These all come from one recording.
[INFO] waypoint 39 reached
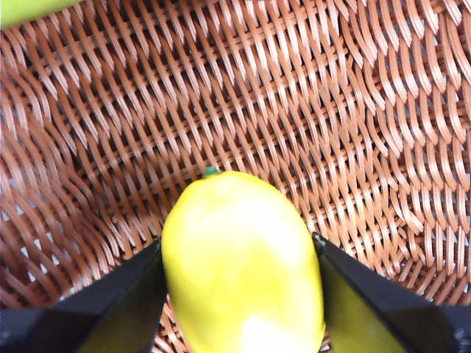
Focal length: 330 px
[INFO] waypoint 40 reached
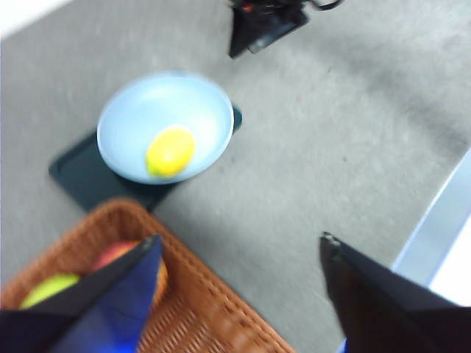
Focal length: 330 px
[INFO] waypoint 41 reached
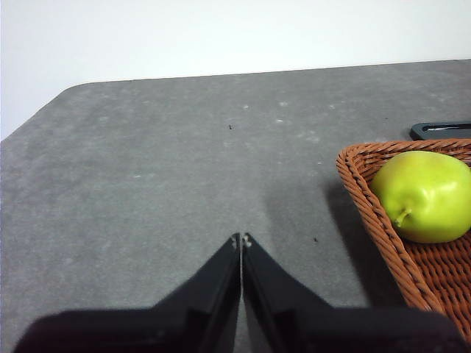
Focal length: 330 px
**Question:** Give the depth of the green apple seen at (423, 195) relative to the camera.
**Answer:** 22.9 cm

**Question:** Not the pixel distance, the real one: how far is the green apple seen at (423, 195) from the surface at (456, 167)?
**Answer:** 4.1 cm

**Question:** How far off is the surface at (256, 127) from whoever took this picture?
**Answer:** 50.3 cm

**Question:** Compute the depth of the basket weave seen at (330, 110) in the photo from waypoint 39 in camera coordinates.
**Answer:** 15.6 cm

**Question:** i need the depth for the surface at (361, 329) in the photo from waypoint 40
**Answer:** 9.8 cm

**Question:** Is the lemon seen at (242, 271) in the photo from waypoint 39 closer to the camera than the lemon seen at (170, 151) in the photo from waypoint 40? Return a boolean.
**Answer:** true

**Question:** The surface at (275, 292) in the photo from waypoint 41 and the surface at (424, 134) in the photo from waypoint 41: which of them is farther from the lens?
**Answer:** the surface at (424, 134) in the photo from waypoint 41

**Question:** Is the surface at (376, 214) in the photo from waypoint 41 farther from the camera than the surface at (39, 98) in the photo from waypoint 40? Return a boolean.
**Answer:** false

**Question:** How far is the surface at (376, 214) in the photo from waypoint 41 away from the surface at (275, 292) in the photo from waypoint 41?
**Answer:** 16.5 cm

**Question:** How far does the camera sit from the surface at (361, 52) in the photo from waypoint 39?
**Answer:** 15.0 cm

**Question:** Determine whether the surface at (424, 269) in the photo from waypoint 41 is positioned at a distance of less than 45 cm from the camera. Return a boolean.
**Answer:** true

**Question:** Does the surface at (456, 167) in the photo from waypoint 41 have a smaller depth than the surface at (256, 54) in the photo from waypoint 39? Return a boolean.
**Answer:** false

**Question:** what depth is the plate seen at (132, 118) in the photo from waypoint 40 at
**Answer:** 54.1 cm

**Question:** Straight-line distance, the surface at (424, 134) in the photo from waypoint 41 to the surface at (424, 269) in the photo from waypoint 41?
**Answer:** 25.1 cm

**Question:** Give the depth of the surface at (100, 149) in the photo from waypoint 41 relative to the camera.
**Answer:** 46.6 cm

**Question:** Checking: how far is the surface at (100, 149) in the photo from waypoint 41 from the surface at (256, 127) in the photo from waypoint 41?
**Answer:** 22.4 cm

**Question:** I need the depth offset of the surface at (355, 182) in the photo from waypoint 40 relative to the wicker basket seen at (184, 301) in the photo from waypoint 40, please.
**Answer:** 9.1 cm

